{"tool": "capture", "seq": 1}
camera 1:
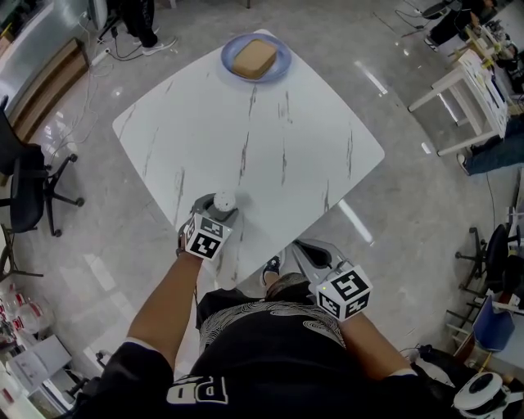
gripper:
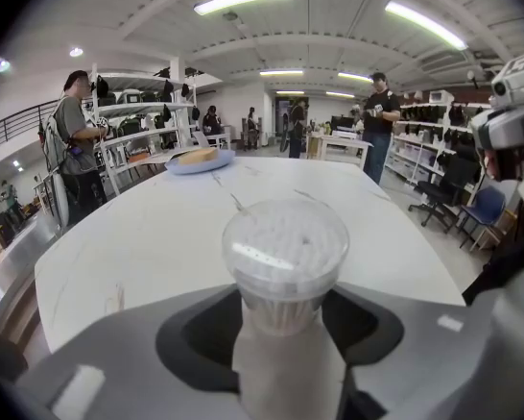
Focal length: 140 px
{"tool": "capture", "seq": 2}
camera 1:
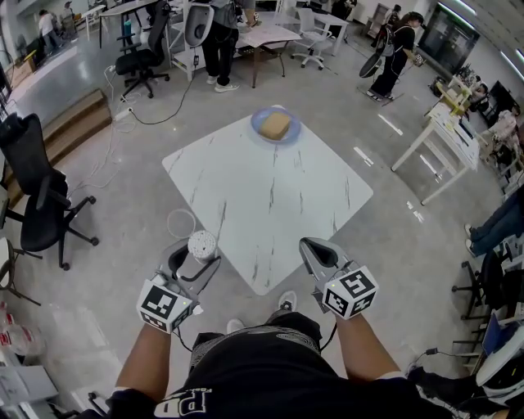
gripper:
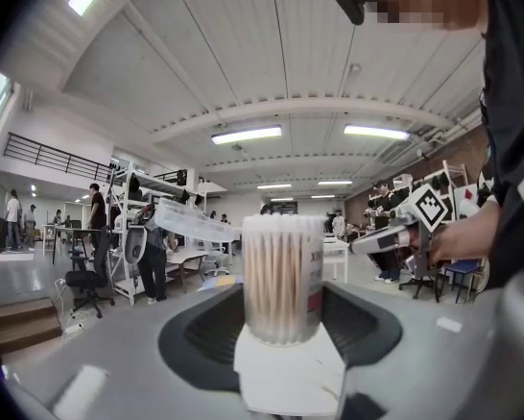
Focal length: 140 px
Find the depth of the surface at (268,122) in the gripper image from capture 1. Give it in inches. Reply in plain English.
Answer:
Roughly 196 in.
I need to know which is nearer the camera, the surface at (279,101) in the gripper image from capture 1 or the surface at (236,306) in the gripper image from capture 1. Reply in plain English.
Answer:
The surface at (236,306) in the gripper image from capture 1 is nearer the lens.
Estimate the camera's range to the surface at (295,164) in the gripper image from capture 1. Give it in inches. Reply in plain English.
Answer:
Roughly 18 in from the viewpoint.
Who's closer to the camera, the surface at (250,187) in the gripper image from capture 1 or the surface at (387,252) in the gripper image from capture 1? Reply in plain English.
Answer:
It looks like the surface at (387,252) in the gripper image from capture 1 is nearer.
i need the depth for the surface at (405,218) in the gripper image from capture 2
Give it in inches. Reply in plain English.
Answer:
Roughly 7 in from the viewpoint.
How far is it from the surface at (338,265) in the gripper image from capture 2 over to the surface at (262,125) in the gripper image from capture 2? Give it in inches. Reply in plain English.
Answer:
Looks like 143 in.
